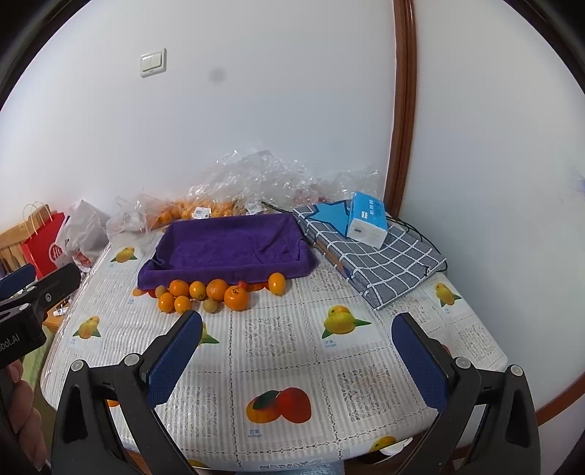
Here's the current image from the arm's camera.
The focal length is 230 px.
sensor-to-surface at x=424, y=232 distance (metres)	0.659
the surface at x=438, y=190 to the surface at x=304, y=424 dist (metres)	0.672
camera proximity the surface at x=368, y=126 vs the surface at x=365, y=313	surface at x=365, y=313
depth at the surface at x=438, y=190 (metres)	0.567
